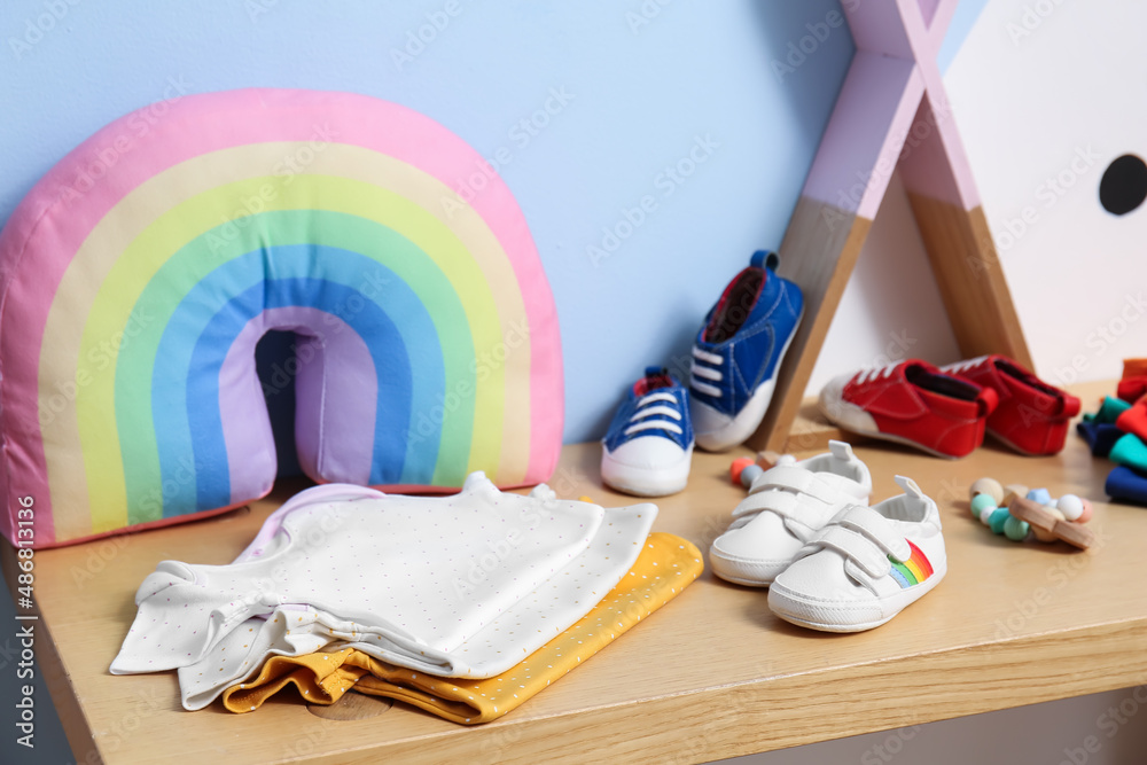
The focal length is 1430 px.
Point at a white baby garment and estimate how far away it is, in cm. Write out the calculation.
Position in the image: (387, 584)
Edges: (134, 625), (644, 538)
Span in the image = √((644 − 134)² + (625 − 538)²) = 517 px
True span ≈ 27.9 cm
Depth = focal length × true span / span in the image = 1430 × 27.9 / 517 = 77.2 cm
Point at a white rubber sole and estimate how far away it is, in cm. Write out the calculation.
Position in the image: (886, 602)
Edges: (775, 614), (945, 575)
Span in the image = √((945 − 775)² + (614 − 575)²) = 174 px
True span ≈ 9.3 cm
Depth = focal length × true span / span in the image = 1430 × 9.3 / 174 = 76.4 cm
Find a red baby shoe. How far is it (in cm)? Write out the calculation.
Position in the image: (912, 407)
Edges: (820, 393), (985, 419)
Span in the image = √((985 − 820)² + (419 − 393)²) = 167 px
True span ≈ 11.9 cm
Depth = focal length × true span / span in the image = 1430 × 11.9 / 167 = 101.9 cm
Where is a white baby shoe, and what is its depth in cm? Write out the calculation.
Position in the image: (865, 566)
Edges: (780, 616), (938, 520)
Span in the image = √((938 − 780)² + (616 − 520)²) = 185 px
True span ≈ 9.9 cm
Depth = focal length × true span / span in the image = 1430 × 9.9 / 185 = 76.5 cm
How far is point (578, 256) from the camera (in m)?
1.003
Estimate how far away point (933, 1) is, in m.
0.968
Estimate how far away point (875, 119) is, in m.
0.995
